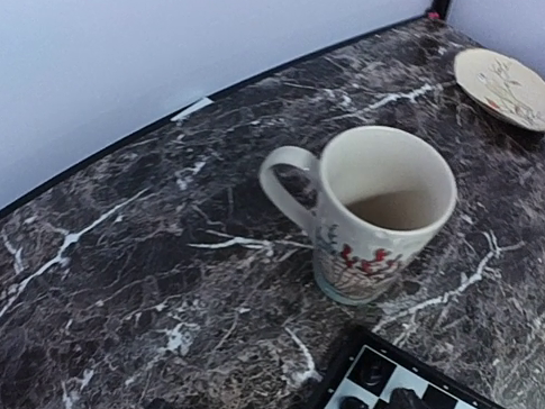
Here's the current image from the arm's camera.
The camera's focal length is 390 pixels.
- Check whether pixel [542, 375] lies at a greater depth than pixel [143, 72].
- No
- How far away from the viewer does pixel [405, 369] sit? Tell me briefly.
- Approximately 28.4 centimeters.
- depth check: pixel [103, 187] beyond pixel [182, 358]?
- Yes
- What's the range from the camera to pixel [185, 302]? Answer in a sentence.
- It's 33.5 centimeters away.
